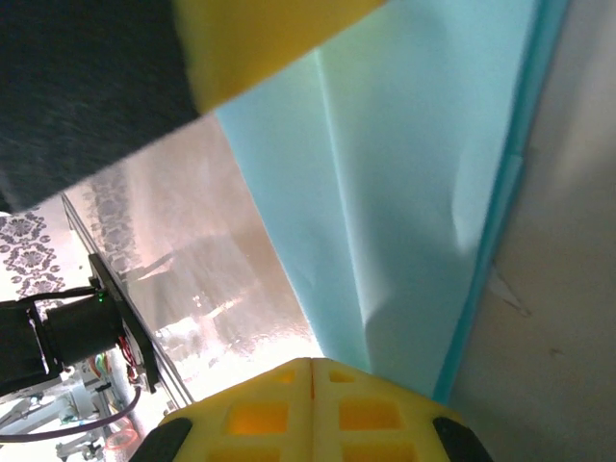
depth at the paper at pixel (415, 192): 7.0 centimetres
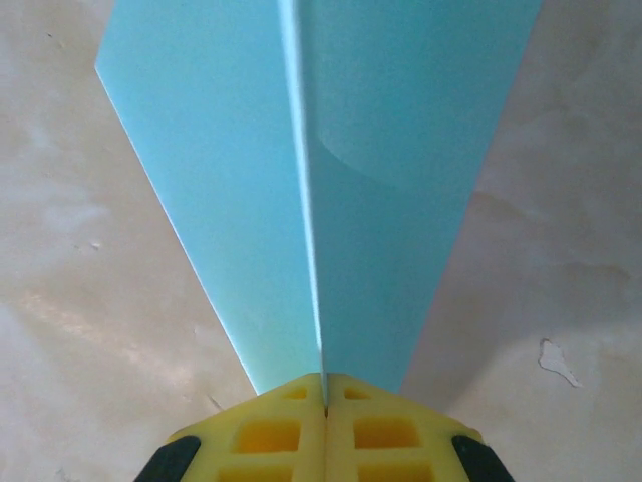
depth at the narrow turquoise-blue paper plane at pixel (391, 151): 9.9 centimetres
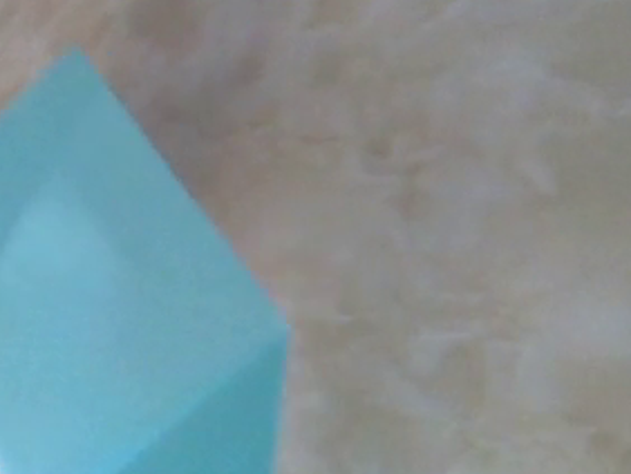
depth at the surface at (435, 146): 32.1 centimetres
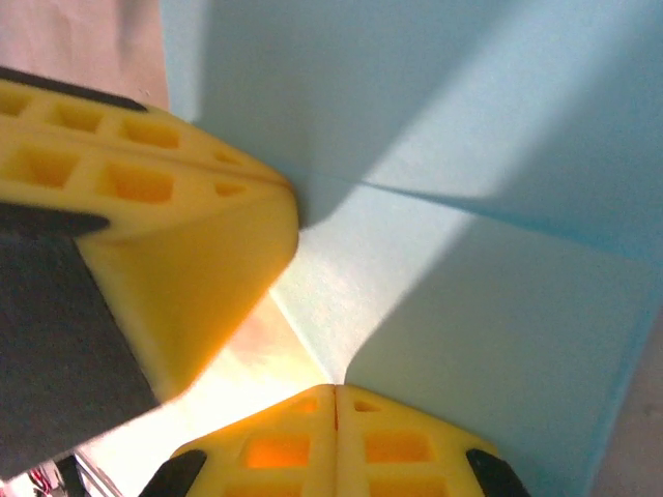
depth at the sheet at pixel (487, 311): 6.6 centimetres
